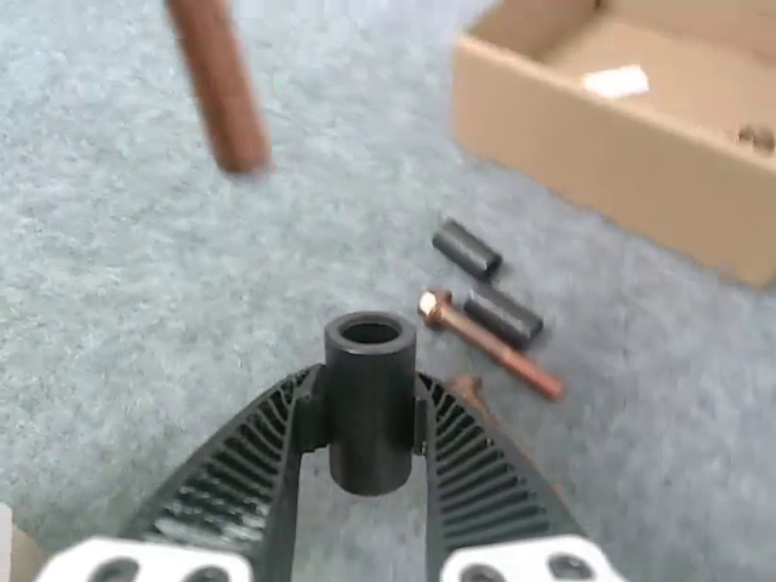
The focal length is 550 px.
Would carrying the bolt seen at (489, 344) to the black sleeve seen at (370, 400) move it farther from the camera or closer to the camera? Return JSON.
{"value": "closer"}
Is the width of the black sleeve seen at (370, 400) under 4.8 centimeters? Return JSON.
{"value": true}
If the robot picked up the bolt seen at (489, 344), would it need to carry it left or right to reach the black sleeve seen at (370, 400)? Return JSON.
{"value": "left"}
